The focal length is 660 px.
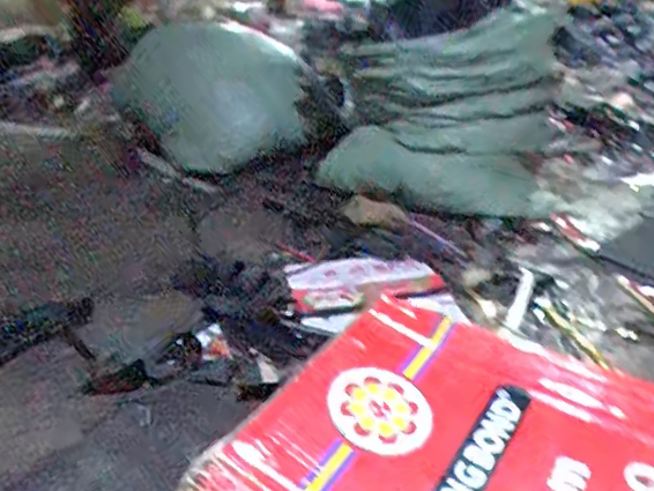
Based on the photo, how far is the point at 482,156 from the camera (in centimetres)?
172.6

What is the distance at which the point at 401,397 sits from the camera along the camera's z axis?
0.424 m

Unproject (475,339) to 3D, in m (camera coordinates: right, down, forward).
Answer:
(0.105, 0.066, 0.465)

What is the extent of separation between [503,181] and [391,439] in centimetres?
141.1

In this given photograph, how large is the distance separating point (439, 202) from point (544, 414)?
4.131 ft

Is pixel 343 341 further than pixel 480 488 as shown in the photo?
Yes

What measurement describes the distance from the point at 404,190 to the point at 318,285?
38.6 centimetres

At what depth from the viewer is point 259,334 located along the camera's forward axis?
1.304m

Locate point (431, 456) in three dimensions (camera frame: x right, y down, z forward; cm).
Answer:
(6.3, 12.7, 39.3)

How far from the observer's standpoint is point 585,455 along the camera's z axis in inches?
15.28

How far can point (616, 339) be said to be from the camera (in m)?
1.242

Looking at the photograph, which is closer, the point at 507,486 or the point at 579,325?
the point at 507,486

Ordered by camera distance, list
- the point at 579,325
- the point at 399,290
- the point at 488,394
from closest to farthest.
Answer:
the point at 488,394 → the point at 579,325 → the point at 399,290

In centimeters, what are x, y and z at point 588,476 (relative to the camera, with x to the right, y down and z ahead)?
(15.0, 13.3, 37.8)

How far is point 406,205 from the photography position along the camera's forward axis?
163.5cm

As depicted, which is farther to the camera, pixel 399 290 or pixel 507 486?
pixel 399 290

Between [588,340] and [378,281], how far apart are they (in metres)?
0.443

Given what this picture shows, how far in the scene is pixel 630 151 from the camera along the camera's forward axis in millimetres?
2091

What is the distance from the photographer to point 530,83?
65.01 inches

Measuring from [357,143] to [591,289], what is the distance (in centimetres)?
67.6

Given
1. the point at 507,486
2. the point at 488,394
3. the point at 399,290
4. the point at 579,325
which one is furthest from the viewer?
the point at 399,290

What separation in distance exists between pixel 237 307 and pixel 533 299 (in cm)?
60.9

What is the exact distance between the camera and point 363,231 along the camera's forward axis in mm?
1580
